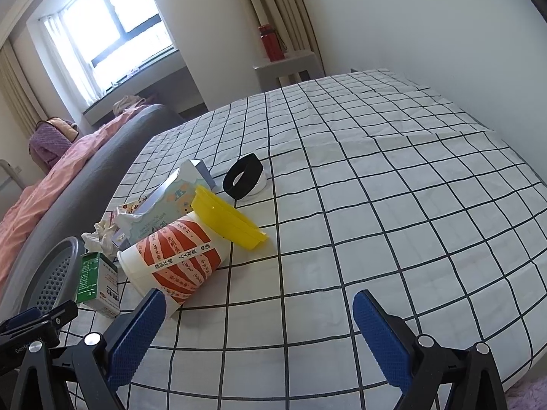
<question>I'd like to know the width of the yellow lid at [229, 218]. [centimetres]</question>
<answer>2.4</answer>
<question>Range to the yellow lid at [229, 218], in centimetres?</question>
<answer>17.5</answer>
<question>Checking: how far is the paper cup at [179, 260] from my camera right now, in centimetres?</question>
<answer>16.9</answer>
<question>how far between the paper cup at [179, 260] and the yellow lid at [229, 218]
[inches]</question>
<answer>2.0</answer>
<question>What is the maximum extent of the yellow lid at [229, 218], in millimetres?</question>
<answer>69</answer>
